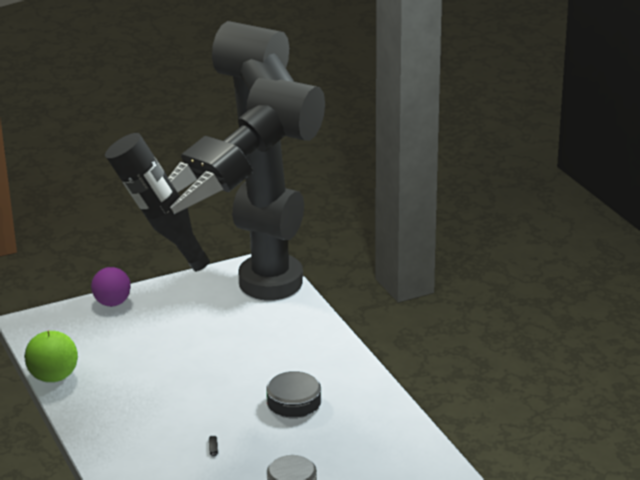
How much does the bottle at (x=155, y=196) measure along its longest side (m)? 0.24
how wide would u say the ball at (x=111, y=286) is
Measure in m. 0.06
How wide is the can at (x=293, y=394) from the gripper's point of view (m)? 0.08
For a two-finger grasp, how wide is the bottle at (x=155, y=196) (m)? 0.06
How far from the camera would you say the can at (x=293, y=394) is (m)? 2.50
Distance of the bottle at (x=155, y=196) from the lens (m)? 2.41
